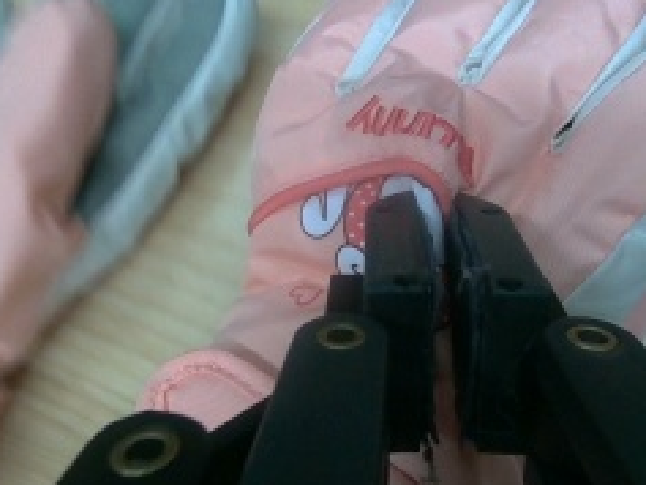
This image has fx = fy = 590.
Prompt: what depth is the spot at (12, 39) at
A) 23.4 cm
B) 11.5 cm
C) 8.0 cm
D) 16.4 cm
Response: D

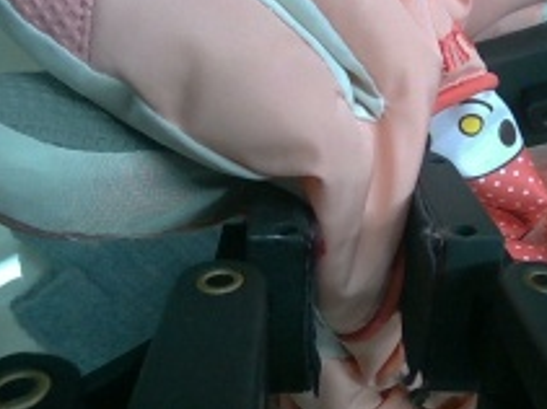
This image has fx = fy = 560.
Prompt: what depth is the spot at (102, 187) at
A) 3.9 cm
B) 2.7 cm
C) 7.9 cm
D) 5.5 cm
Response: C

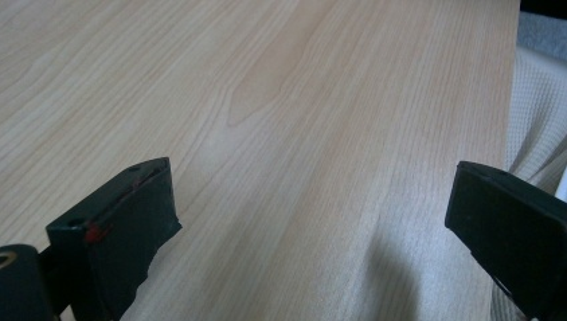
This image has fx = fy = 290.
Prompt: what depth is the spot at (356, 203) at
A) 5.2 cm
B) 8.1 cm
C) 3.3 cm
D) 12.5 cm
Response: D

